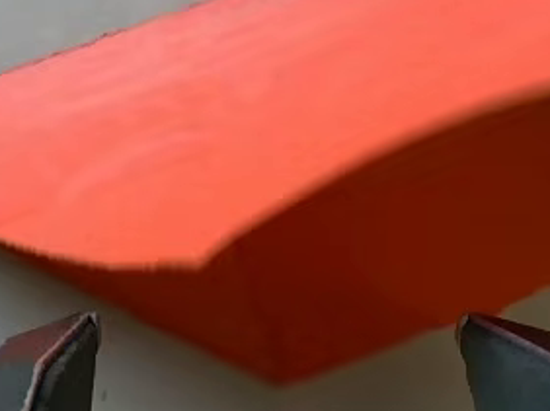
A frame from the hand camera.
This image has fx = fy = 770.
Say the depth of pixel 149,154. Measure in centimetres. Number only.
12.7
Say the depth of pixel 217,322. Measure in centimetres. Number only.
12.2
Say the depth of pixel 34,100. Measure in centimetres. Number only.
14.2
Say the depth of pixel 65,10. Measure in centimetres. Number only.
15.1
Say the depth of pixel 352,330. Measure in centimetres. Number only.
11.9
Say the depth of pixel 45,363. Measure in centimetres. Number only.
7.2
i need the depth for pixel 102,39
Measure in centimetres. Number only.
14.8
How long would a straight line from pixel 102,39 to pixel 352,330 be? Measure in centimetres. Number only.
7.3
